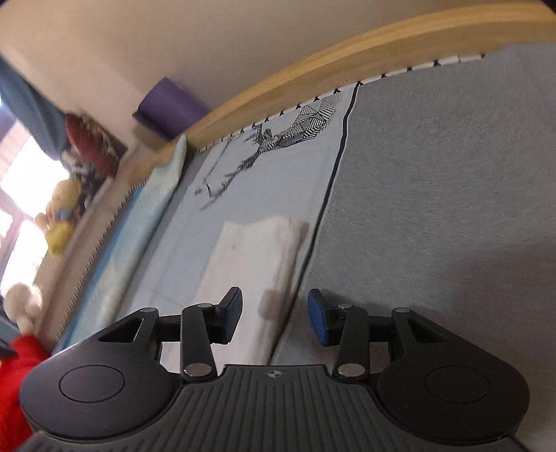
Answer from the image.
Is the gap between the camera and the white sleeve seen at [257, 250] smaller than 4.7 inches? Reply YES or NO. NO
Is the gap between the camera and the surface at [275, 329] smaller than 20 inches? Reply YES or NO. YES
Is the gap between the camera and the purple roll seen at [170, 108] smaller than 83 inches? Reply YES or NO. YES
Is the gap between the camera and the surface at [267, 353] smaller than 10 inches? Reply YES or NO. YES
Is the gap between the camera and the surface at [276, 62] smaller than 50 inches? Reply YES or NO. YES
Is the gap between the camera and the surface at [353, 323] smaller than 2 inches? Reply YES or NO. NO
